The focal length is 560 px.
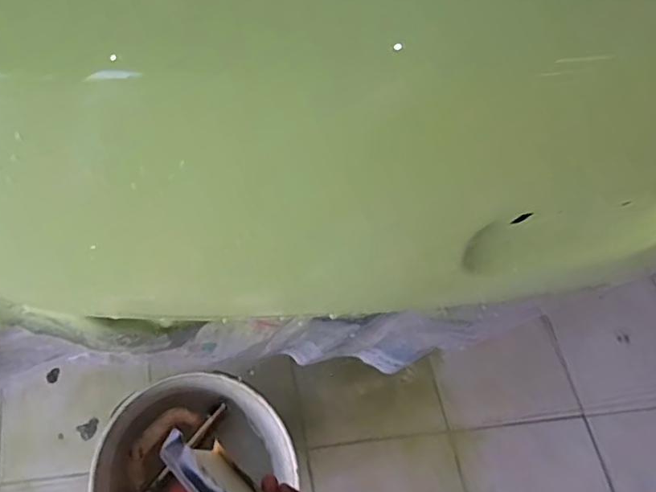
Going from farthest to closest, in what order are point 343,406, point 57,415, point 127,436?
point 343,406, point 57,415, point 127,436

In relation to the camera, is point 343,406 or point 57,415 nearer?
point 57,415

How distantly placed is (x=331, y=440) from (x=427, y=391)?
0.778 feet

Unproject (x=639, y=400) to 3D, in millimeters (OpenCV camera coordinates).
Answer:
(656, 334, 1464)

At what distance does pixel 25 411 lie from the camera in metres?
1.074

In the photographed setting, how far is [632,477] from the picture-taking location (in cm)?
139.2

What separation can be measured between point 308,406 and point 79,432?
47.6cm

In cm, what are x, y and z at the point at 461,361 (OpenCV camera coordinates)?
(26.9, 24.8, 135.7)

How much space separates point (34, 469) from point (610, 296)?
134.8 cm

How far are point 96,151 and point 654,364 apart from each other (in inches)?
56.77

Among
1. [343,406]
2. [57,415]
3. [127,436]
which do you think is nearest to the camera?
[127,436]

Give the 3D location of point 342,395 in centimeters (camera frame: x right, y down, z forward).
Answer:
(1.5, 31.8, 127.2)

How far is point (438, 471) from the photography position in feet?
4.207

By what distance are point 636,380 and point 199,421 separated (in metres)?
1.024

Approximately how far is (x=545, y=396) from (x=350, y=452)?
0.456 m

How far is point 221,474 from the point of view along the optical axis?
57.8 centimetres

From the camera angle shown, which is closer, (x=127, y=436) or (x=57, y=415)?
(x=127, y=436)

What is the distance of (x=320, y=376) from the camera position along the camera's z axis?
126.4cm

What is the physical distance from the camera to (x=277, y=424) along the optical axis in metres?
0.886

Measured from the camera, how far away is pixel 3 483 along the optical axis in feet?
3.367

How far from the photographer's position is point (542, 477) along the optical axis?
4.347 ft

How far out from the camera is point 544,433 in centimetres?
136.3
